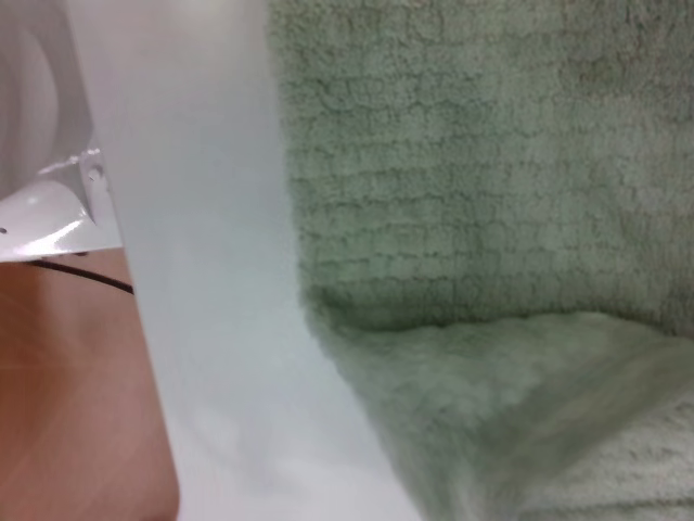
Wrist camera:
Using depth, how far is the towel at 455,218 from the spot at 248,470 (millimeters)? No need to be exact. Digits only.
120

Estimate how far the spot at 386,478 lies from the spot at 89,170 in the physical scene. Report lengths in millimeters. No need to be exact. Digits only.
145

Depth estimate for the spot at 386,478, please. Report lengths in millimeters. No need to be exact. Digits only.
237

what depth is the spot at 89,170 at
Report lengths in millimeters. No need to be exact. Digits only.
204

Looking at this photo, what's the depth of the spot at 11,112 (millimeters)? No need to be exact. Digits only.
198

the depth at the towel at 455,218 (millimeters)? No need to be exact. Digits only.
198

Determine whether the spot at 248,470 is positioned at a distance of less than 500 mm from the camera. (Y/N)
Y

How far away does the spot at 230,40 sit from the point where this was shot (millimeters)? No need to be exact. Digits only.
188

